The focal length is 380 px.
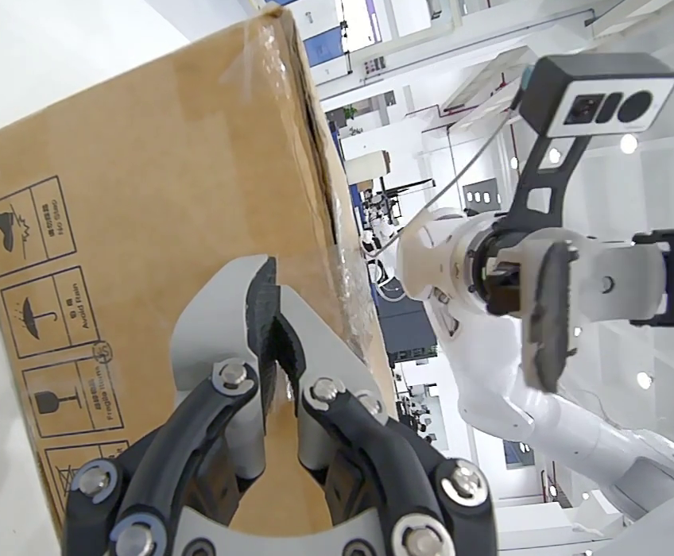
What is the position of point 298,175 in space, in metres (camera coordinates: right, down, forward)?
(-0.014, -0.037, 0.139)

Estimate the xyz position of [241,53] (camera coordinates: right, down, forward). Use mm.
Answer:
(-34, -82, 136)

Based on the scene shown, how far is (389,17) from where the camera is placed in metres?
6.902

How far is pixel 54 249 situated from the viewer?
156 mm

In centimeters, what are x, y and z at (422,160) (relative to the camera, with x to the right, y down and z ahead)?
(178.4, -249.0, 847.2)

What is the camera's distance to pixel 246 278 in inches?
4.23

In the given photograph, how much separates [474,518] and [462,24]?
8260 millimetres

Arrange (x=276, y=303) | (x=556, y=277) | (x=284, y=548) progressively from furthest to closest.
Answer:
(x=556, y=277)
(x=276, y=303)
(x=284, y=548)

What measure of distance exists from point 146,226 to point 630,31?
29.432 ft

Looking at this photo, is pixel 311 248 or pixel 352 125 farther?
pixel 352 125

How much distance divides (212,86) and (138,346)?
110 millimetres

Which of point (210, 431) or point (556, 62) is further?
point (556, 62)

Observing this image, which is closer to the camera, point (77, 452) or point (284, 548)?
point (284, 548)

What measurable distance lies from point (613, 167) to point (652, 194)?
87.1 centimetres

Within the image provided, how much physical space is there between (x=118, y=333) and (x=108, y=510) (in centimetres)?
11.3

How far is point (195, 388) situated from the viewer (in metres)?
0.091

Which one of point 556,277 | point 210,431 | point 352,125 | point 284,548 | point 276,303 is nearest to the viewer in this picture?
point 284,548

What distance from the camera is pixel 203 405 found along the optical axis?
8.2cm

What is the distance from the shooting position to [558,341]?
0.540 ft

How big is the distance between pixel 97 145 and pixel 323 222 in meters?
0.099

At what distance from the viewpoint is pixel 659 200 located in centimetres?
653.5

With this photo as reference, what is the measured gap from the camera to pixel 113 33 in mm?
310

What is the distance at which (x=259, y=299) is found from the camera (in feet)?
0.348
